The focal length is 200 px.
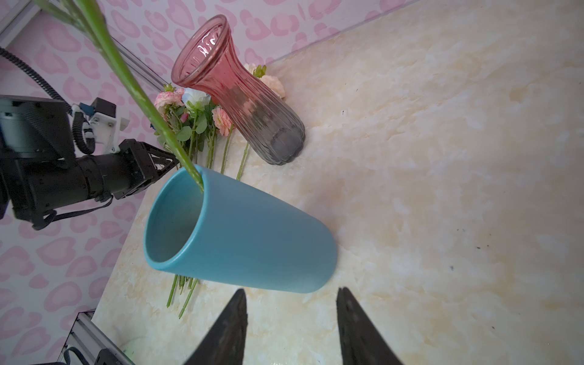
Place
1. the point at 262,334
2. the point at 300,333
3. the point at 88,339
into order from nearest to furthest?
the point at 300,333
the point at 262,334
the point at 88,339

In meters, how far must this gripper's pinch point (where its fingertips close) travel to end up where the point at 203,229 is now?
0.07

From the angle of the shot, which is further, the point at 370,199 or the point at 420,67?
the point at 420,67

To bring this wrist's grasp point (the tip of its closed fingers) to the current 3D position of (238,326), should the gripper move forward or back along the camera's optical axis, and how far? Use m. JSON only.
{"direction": "back", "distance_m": 0.017}

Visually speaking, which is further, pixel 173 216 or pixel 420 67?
pixel 420 67

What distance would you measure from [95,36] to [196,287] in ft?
1.37

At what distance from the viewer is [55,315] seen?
55.6 cm

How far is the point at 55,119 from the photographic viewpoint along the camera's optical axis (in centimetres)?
23.4

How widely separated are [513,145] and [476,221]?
95 millimetres

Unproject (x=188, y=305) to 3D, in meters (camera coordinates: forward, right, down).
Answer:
(0.393, -0.196, 0.221)

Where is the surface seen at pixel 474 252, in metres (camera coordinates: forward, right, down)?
(0.217, 0.196, 0.069)

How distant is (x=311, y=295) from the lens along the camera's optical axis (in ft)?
0.94

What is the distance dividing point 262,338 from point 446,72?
459mm

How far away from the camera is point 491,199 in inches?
8.90

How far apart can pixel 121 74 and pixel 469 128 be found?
0.35 metres

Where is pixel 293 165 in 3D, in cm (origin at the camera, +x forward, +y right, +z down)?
(38.9, 0.6, -3.1)

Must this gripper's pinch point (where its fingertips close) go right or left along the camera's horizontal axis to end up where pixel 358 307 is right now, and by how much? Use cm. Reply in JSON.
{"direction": "right", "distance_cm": 2.8}

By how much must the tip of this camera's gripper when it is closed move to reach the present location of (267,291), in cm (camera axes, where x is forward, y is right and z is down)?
(22.7, -3.5, 10.8)

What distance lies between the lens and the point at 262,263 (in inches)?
6.60

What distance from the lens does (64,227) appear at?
573 millimetres

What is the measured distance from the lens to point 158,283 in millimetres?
464

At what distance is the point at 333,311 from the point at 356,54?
43.5 centimetres

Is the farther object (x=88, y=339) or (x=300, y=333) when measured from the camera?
(x=88, y=339)

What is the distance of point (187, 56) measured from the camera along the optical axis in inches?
11.10

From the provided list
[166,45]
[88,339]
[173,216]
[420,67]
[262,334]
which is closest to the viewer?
[173,216]

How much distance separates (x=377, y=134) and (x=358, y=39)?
0.768 ft

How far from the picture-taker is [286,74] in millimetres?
514
